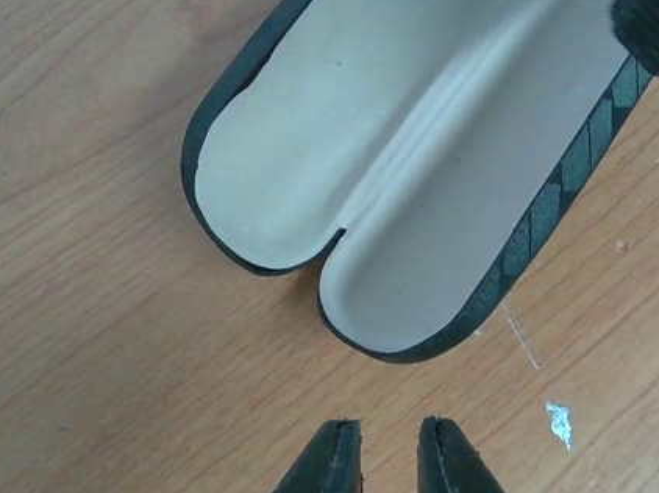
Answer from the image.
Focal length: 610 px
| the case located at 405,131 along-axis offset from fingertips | 12.0 centimetres |
